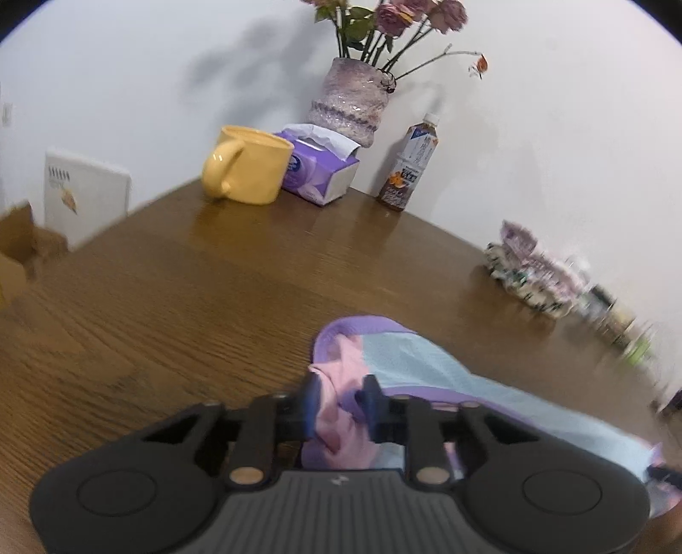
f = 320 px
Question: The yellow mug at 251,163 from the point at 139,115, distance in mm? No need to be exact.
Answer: Roughly 556 mm in a straight line.

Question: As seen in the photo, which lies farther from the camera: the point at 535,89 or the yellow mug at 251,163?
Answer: It would be the point at 535,89.

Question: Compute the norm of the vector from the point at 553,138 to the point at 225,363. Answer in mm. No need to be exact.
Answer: About 795 mm, straight-line.

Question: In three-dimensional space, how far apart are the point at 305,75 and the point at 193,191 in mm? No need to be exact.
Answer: Approximately 408 mm.

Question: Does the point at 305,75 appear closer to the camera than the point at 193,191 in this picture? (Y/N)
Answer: N

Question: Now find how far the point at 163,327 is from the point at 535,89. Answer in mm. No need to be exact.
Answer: Approximately 799 mm.

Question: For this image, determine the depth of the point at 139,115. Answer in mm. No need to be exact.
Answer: Estimated at 553 mm.

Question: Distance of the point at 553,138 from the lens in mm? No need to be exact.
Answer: Estimated at 535 mm.

